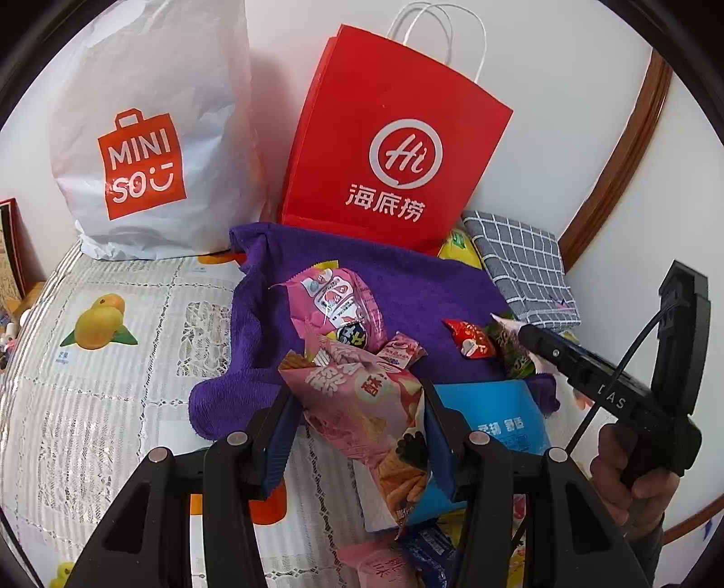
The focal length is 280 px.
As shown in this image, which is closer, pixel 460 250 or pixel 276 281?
pixel 276 281

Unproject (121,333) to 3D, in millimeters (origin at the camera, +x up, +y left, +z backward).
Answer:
(-16, 199, -173)

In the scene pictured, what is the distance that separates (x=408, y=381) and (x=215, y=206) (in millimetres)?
241

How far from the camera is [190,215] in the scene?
21.8 centimetres

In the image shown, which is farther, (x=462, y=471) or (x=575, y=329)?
(x=575, y=329)

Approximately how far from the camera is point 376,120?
22.7 centimetres

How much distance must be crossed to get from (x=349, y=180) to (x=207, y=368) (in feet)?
0.758

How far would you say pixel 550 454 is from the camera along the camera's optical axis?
58 mm

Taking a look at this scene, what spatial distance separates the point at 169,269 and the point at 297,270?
0.143m

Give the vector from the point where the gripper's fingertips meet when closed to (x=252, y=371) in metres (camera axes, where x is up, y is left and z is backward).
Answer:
(0.000, 0.064, -0.030)

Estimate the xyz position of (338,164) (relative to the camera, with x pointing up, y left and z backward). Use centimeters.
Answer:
(15.5, 1.9, -25.9)

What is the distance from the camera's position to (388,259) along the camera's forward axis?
34.9cm

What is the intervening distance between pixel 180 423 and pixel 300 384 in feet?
0.407

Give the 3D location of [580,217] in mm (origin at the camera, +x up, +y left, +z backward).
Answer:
(248, -575, -511)

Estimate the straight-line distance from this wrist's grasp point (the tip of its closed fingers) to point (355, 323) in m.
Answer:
0.062

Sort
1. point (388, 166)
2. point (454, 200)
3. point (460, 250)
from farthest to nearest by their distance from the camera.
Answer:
point (460, 250), point (454, 200), point (388, 166)

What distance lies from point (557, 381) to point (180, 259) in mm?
522

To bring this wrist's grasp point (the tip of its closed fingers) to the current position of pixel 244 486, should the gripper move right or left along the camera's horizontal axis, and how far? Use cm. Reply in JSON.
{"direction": "left", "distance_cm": 3.0}

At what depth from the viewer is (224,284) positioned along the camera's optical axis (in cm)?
25.2

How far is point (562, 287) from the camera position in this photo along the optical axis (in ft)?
1.689

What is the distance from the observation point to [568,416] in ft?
0.926

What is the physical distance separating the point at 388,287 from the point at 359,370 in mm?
252

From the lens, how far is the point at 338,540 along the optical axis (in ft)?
0.439

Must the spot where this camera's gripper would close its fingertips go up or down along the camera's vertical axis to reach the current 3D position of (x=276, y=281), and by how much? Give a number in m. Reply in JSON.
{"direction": "up", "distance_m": 0.068}

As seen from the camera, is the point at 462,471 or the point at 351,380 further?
the point at 351,380

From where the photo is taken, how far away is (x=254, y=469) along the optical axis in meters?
0.065

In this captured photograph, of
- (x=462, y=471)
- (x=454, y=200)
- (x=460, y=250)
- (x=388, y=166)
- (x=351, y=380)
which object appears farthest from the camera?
(x=460, y=250)
